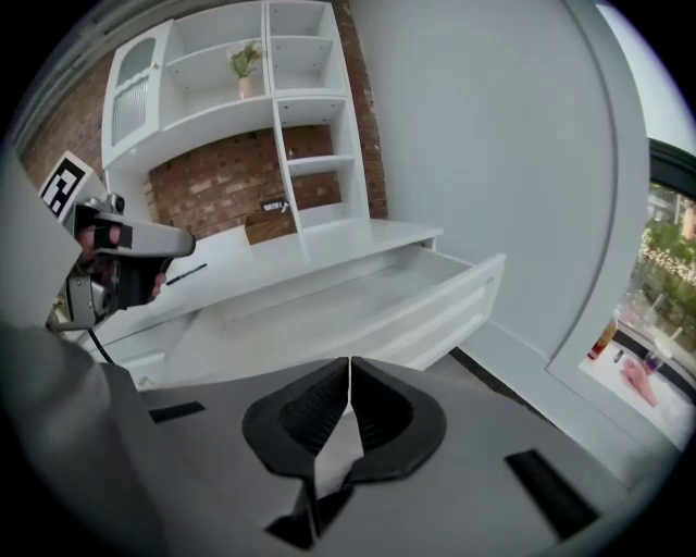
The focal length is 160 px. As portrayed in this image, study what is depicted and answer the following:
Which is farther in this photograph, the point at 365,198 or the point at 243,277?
the point at 365,198

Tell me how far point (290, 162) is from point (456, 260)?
577mm

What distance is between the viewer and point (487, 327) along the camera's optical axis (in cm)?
57.8

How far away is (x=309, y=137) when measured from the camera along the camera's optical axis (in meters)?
0.681

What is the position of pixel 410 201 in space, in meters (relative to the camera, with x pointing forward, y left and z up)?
(0.810, -0.324, 0.406)

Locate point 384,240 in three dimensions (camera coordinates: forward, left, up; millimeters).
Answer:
(337, -72, 77)

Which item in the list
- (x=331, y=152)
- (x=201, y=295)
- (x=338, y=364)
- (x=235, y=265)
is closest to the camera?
(x=338, y=364)

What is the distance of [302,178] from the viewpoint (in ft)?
2.514

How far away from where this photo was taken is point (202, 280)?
330mm

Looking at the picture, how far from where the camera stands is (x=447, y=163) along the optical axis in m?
0.523

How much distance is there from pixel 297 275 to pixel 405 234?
0.839 feet

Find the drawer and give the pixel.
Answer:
(360, 310)

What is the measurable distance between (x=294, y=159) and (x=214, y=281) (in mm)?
725

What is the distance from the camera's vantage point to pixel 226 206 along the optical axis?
0.669 metres

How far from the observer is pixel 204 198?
0.608m

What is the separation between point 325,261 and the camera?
0.293 metres

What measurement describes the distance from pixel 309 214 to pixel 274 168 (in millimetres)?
306

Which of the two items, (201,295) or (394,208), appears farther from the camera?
(394,208)
